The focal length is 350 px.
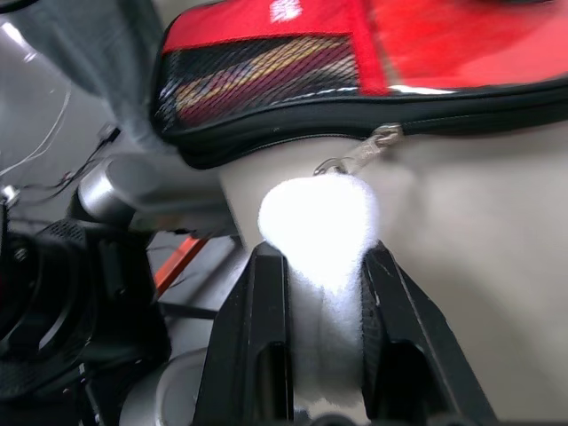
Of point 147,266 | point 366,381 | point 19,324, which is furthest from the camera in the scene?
point 147,266

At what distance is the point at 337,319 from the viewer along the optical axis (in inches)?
2.94

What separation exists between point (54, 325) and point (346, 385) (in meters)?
0.240

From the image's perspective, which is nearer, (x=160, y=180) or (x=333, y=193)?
(x=333, y=193)

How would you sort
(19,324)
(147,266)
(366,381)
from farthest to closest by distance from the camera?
(147,266)
(19,324)
(366,381)

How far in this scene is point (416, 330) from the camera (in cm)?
6.3

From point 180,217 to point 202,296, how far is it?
0.657 metres

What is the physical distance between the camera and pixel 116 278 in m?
0.279

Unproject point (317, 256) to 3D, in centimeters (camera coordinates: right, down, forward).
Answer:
(0.8, 1.0, 7.9)

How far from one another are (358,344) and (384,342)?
0.49 inches

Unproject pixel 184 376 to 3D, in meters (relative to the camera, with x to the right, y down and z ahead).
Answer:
(-0.075, 0.127, 0.271)

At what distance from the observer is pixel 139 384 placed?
0.884 feet

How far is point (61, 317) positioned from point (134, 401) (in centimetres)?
8.3

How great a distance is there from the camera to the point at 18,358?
237mm

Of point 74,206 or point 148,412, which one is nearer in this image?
point 148,412

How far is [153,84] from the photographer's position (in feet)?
0.682

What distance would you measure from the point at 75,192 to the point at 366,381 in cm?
39.3

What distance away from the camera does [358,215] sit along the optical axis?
0.081 meters

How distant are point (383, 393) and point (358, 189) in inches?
1.74

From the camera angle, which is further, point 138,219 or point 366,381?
point 138,219

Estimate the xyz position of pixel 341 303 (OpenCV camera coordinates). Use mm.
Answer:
(13, 19, 75)

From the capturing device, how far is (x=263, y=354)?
0.061 meters

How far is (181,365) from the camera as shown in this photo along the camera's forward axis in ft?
0.906
